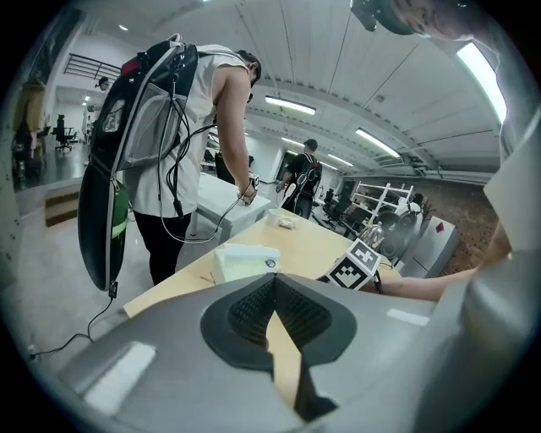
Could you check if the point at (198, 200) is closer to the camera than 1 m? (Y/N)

Y.

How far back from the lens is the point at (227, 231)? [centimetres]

Close to 56.3 cm.

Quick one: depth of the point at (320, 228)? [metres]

Close to 0.893 m.

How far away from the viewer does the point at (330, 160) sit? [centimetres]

It's about 484.7 cm away.

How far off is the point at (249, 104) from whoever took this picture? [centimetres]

The depth is 347.0 cm.

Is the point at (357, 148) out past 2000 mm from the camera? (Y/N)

Y.

